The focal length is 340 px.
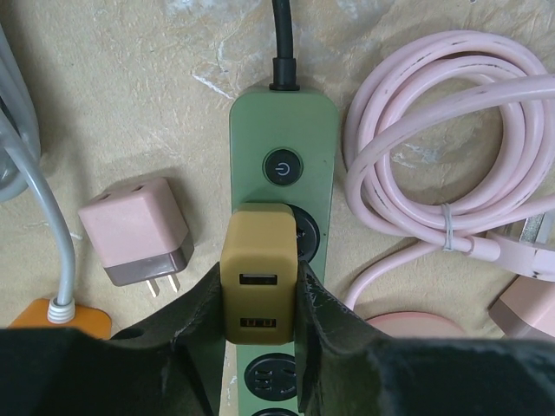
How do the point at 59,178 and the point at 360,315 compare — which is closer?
the point at 59,178

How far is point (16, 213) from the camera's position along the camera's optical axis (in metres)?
0.181

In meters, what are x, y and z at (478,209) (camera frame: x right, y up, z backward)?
(0.100, 0.001, -0.170)

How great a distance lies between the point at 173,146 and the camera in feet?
0.555

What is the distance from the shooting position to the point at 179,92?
0.159 m

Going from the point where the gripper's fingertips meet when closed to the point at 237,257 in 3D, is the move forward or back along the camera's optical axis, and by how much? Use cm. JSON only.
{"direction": "back", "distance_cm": 3.8}

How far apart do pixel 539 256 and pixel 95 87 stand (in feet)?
0.746

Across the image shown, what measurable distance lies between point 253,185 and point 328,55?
0.070 meters

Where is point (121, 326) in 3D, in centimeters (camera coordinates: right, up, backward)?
(-10.2, -7.3, -21.3)

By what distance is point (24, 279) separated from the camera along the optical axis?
19.8 cm

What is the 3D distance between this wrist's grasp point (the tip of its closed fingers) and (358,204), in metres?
0.053

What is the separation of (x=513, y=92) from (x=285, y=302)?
96 millimetres

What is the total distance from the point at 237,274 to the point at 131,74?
110 mm

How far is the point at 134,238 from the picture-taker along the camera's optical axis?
15.9 centimetres

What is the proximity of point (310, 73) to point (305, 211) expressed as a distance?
6.5 cm

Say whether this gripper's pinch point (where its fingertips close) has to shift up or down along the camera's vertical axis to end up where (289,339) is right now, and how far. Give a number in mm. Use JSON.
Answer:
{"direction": "down", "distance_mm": 22}

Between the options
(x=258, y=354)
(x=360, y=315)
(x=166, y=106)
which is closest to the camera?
(x=166, y=106)

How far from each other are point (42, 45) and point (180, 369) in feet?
0.536

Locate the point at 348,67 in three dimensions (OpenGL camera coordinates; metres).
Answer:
(0.031, 0.067, -0.157)

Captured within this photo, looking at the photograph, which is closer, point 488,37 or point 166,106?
point 488,37

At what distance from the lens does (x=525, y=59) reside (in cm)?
14.2

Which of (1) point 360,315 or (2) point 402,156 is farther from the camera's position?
(1) point 360,315

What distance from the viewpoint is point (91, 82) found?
0.156m

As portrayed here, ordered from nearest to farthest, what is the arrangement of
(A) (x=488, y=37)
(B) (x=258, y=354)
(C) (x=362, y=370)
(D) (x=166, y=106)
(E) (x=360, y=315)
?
1. (C) (x=362, y=370)
2. (A) (x=488, y=37)
3. (D) (x=166, y=106)
4. (B) (x=258, y=354)
5. (E) (x=360, y=315)

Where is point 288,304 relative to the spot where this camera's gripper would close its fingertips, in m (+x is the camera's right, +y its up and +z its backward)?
(0.010, -0.007, 0.032)

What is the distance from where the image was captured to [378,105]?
0.145 metres

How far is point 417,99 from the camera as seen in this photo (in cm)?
16.3
